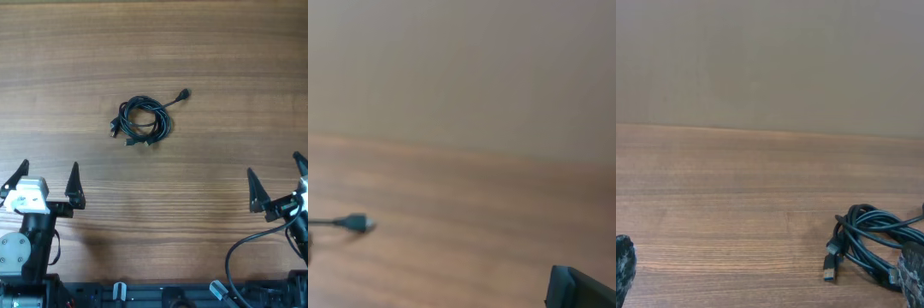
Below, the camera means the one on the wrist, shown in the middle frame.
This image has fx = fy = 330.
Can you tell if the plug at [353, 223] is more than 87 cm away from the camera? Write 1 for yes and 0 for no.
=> 0
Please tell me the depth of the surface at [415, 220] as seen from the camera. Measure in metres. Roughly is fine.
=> Depth: 0.43 m.
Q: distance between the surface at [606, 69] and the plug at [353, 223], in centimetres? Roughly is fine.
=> About 44 cm.
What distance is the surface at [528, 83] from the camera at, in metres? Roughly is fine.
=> Estimated at 0.58 m.
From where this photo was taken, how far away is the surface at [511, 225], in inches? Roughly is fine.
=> Estimated at 17 in.
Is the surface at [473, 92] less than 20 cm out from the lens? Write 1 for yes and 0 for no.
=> 0
